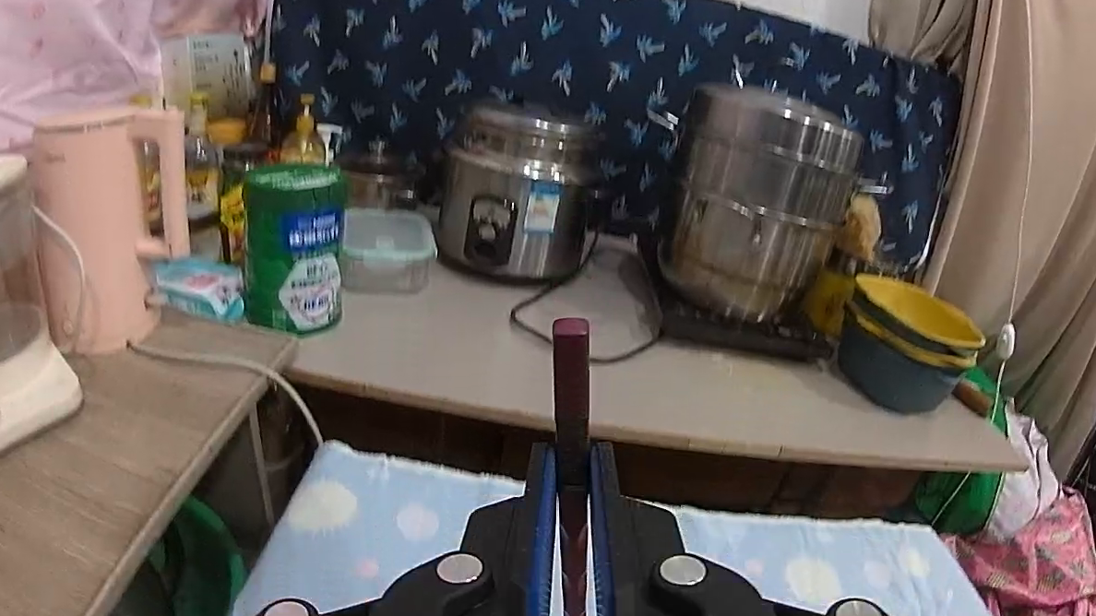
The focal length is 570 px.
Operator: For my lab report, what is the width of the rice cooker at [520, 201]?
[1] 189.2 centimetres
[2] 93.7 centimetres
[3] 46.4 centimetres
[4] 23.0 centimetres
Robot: 4
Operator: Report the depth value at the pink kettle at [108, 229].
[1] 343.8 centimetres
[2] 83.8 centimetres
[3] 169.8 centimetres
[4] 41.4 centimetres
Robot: 4
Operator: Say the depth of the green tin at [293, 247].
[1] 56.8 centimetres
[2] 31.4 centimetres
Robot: 1
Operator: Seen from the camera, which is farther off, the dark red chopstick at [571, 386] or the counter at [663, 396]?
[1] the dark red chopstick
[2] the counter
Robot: 2
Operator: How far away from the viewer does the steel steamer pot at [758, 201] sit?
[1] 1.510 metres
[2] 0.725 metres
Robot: 2
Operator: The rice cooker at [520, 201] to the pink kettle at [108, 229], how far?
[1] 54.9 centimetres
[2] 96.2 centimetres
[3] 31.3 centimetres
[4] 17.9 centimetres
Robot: 1
